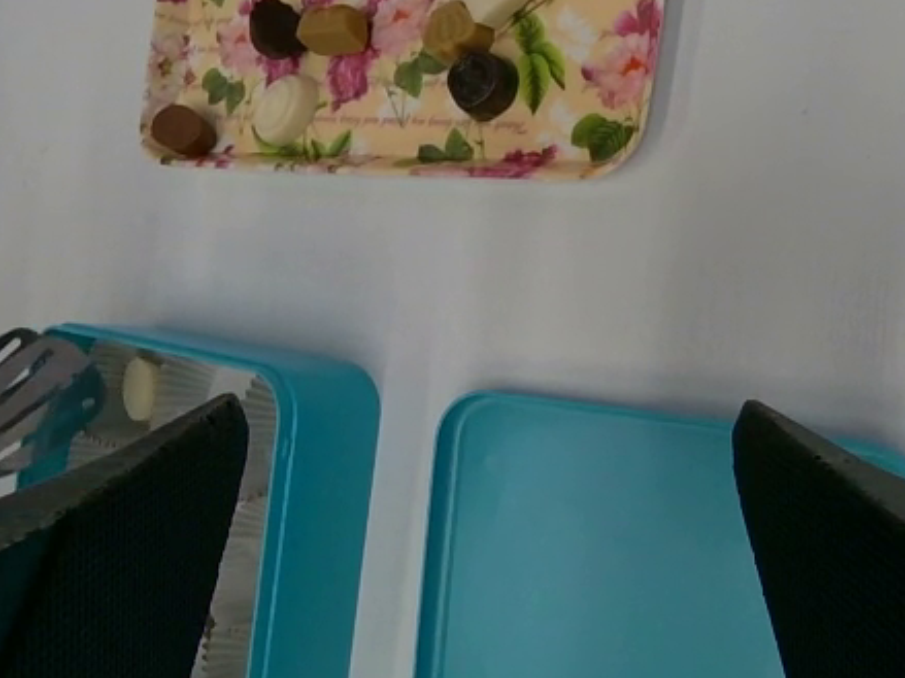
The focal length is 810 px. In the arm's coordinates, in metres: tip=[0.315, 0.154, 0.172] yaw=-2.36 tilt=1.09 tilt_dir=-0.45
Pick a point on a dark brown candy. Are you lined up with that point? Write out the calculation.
Dark brown candy: at (483, 77)
Where the gripper would land if lowered vertically: (731, 419)
Offset right in the image ≈ -0.090 m
Offset up in the image ≈ 0.134 m
Image right, in the arm's axes = (cos(yaw), sin(yaw)) = (cos(-2.36), sin(-2.36)) = (-0.710, -0.704)
Image up, in the arm's axes = (-sin(yaw), cos(yaw)) = (0.704, -0.710)
Move = offset right × image right + offset up × image up = -0.090 × (-0.710, -0.704) + 0.134 × (0.704, -0.710) = (0.158, -0.032) m
New position = tip + move = (0.315, 0.154) + (0.158, -0.032) = (0.473, 0.122) m
Length of the move = √(0.158² + (-0.032)²) = 0.161 m
Lined up (within 0.02 m)? 0.161 ≥ 0.02, so no
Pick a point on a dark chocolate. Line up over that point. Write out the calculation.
Dark chocolate: at (277, 19)
Where the gripper would land if lowered vertically: (731, 419)
Offset right in the image ≈ -0.204 m
Offset up in the image ≈ 0.186 m
Image right, in the arm's axes = (cos(yaw), sin(yaw)) = (cos(-2.36), sin(-2.36)) = (-0.710, -0.704)
Image up, in the arm's axes = (-sin(yaw), cos(yaw)) = (0.704, -0.710)
Move = offset right × image right + offset up × image up = -0.204 × (-0.710, -0.704) + 0.186 × (0.704, -0.710) = (0.276, 0.012) m
New position = tip + move = (0.315, 0.154) + (0.276, 0.012) = (0.591, 0.166) m
Length of the move = √(0.276² + 0.012²) = 0.276 m
Lined up before moving (within 0.02 m)? 0.276 ≥ 0.02, so no
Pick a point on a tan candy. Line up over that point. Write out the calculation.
Tan candy: at (454, 34)
Where the gripper would land if lowered vertically: (731, 419)
Offset right in the image ≈ -0.101 m
Offset up in the image ≈ 0.154 m
Image right, in the arm's axes = (cos(yaw), sin(yaw)) = (cos(-2.36), sin(-2.36)) = (-0.710, -0.704)
Image up, in the arm's axes = (-sin(yaw), cos(yaw)) = (0.704, -0.710)
Move = offset right × image right + offset up × image up = -0.101 × (-0.710, -0.704) + 0.154 × (0.704, -0.710) = (0.180, -0.038) m
New position = tip + move = (0.315, 0.154) + (0.180, -0.038) = (0.495, 0.116) m
Length of the move = √(0.180² + (-0.038)²) = 0.184 m
Lined up before moving (within 0.02 m)? 0.184 ≥ 0.02, so no
